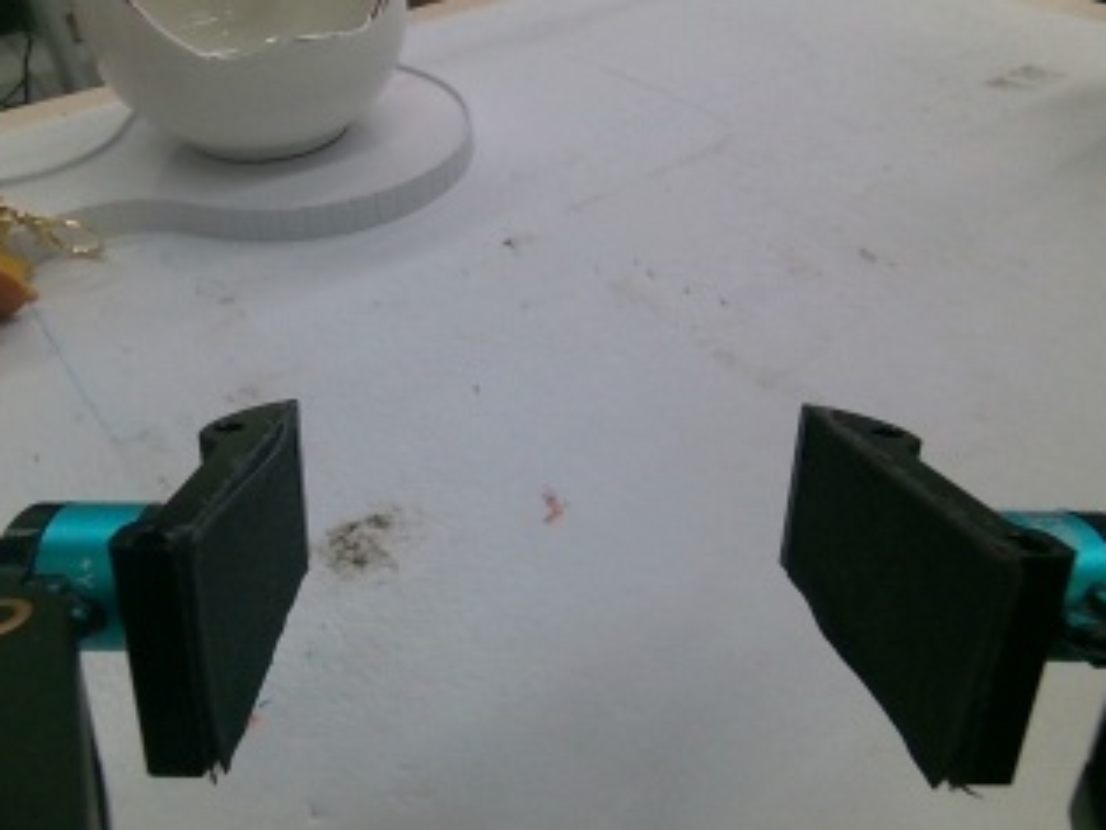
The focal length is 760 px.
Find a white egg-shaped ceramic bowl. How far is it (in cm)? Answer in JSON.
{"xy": [246, 75], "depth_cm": 28.6}
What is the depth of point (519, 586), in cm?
19.4
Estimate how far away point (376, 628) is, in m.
0.185
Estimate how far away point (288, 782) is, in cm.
15.9
